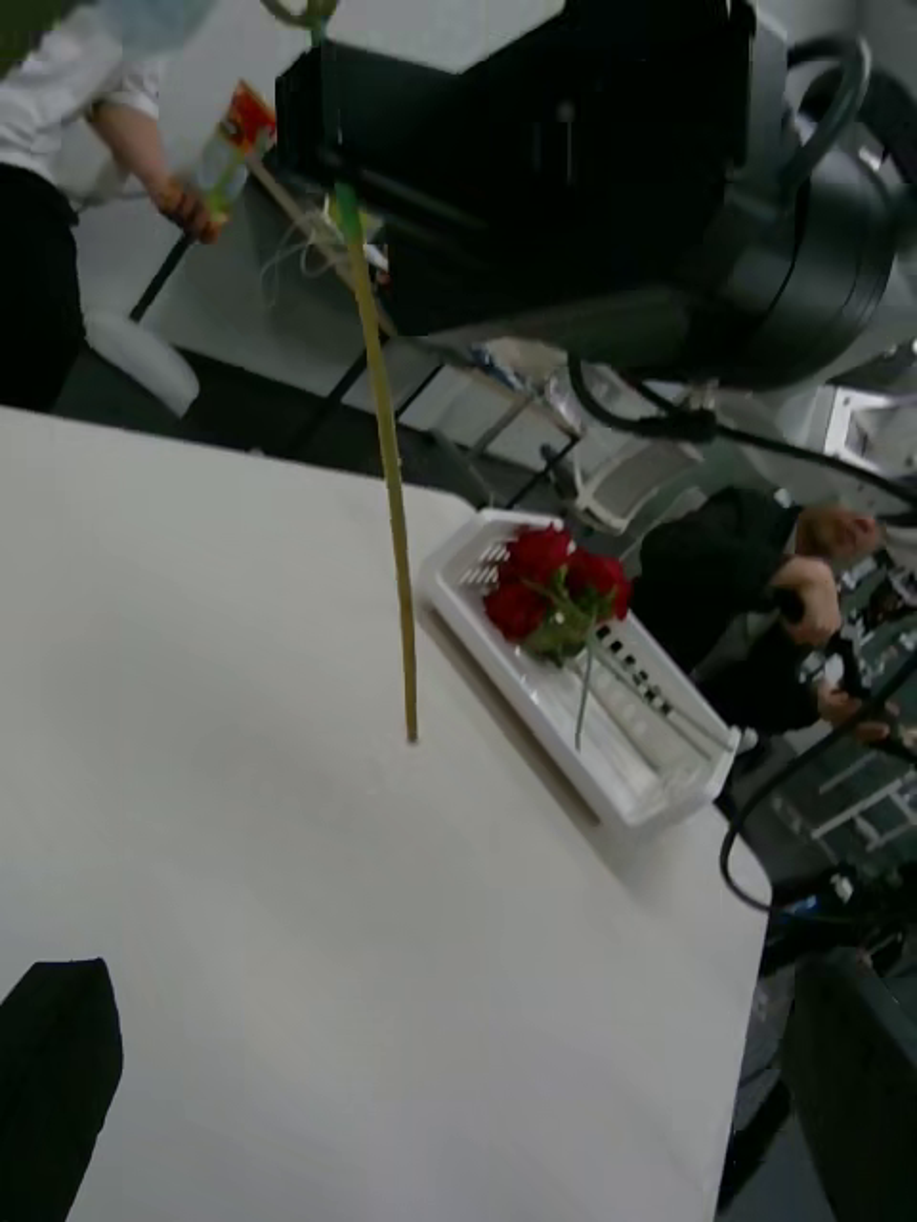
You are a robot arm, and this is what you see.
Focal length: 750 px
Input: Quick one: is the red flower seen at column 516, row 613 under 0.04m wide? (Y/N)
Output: N
